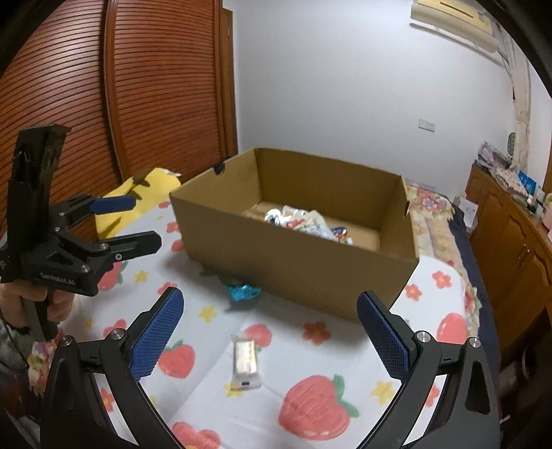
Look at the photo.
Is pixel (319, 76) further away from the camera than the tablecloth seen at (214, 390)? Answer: yep
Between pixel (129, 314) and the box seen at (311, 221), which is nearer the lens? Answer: Going with pixel (129, 314).
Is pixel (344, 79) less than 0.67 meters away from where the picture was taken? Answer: nope
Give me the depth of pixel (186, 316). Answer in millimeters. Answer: 246 millimeters.
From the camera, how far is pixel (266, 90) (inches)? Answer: Maybe 71.1 inches.
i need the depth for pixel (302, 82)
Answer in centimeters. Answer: Roughly 162.8 centimeters from the viewpoint.
